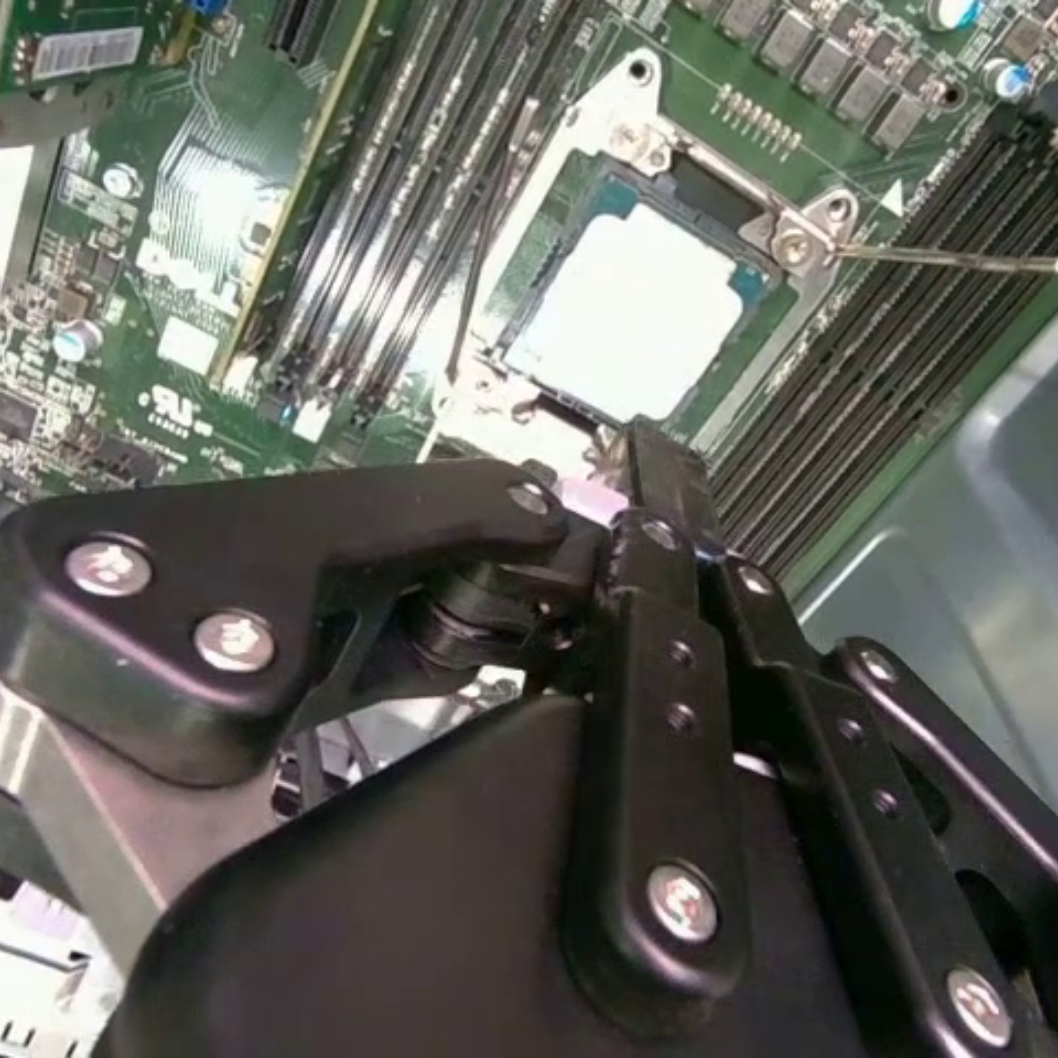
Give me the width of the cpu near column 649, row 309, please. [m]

About 0.044 metres.

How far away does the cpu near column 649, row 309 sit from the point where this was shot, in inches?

About 8.5 inches.

